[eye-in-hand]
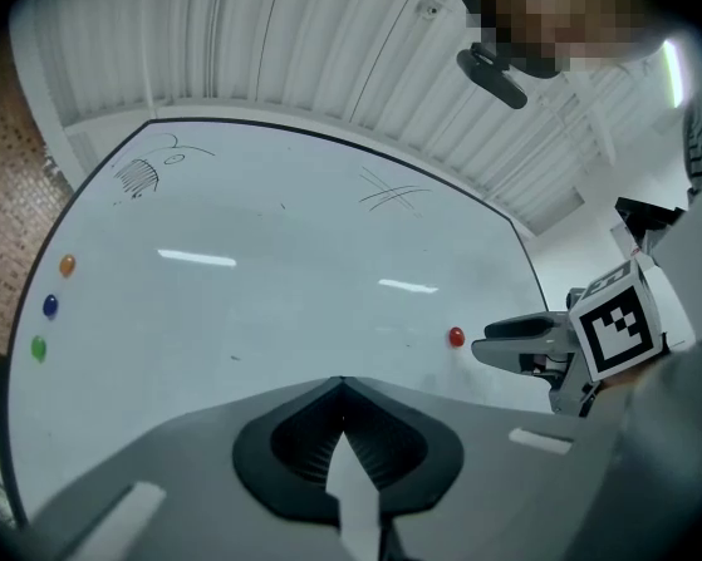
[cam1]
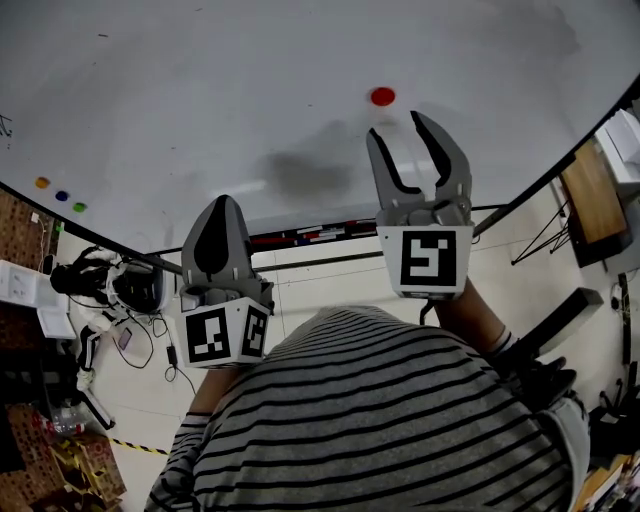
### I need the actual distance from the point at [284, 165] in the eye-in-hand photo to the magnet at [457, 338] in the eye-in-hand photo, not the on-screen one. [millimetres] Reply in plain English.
As the crow flies, the point at [284, 165] in the eye-in-hand photo to the magnet at [457, 338] in the eye-in-hand photo is 401 millimetres.

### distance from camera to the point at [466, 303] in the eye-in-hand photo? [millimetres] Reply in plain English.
Looking through the camera, the point at [466, 303] in the eye-in-hand photo is about 305 millimetres away.

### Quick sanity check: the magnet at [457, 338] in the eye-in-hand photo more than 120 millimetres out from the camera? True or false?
True.

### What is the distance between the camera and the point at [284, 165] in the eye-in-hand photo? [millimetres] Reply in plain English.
The range from the camera to the point at [284, 165] in the eye-in-hand photo is 298 millimetres.

